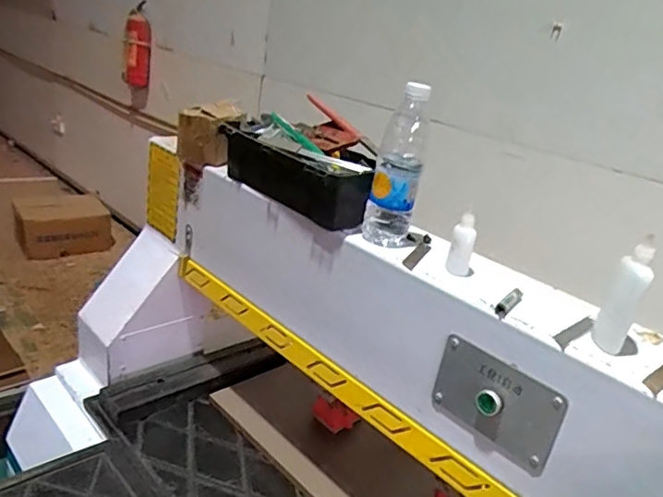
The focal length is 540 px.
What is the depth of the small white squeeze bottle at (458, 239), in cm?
68.8
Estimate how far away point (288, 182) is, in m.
0.806
